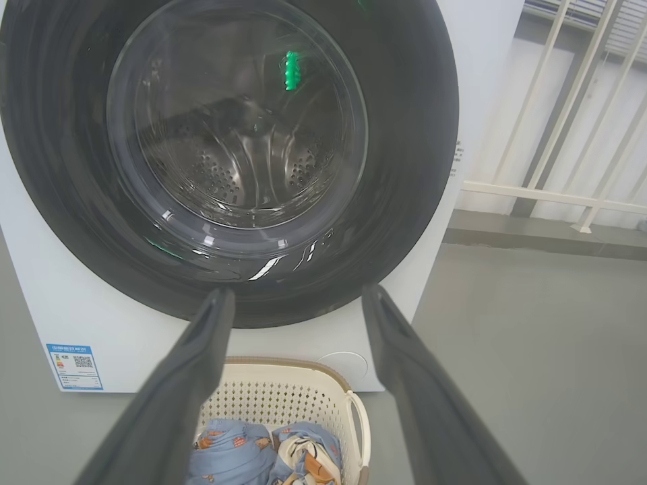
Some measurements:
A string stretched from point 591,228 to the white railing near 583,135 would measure 48.7 cm.
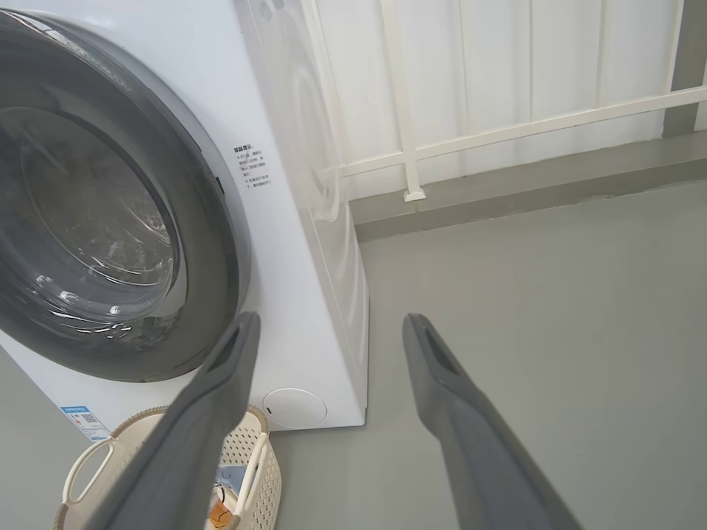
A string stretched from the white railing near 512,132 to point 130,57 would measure 116.3 cm.
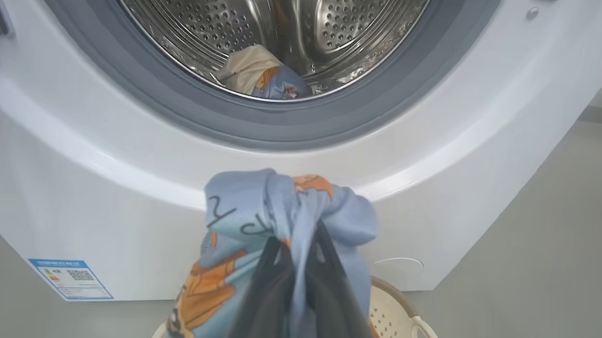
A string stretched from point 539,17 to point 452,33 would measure 7.2 cm.
